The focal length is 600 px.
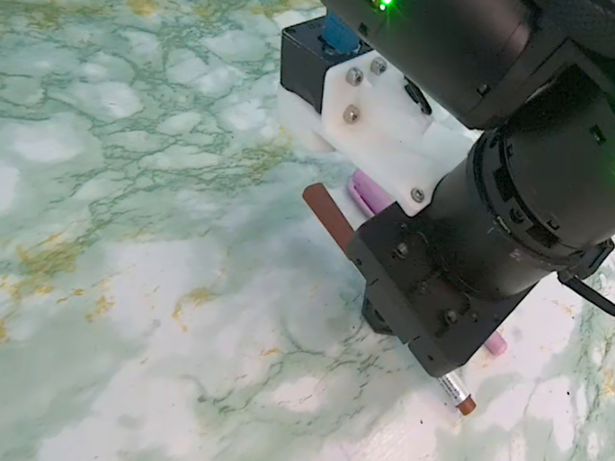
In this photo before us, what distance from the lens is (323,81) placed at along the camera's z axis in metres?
0.26

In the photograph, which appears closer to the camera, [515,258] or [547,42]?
[547,42]

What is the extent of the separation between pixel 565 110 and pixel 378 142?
9.6cm

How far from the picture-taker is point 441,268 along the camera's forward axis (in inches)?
9.35

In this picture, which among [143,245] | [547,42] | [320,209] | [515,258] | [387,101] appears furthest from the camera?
[143,245]

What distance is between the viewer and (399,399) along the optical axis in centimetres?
31.9

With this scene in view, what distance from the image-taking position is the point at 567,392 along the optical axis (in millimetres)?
348

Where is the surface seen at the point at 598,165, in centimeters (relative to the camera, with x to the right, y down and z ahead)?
(8.5, -1.9, 16.4)

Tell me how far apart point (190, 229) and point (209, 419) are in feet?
0.30

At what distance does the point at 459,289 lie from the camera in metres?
0.24

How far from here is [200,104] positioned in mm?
380

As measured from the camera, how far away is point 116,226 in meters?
0.33

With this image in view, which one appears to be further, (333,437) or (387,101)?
(333,437)

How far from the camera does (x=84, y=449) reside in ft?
0.90

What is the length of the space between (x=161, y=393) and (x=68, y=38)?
18.7 cm

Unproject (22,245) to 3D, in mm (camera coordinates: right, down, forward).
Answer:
(-111, 6, 312)

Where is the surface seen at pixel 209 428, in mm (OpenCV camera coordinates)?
(-37, 80, 290)

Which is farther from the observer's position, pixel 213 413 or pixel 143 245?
pixel 143 245

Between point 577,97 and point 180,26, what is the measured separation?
11.47 inches

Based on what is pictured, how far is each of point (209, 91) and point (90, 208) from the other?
0.10 m

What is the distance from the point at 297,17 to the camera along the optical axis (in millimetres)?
444

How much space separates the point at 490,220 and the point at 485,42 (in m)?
0.06

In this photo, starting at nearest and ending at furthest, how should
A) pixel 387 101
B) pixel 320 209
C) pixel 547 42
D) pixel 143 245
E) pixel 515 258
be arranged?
pixel 547 42, pixel 515 258, pixel 387 101, pixel 320 209, pixel 143 245
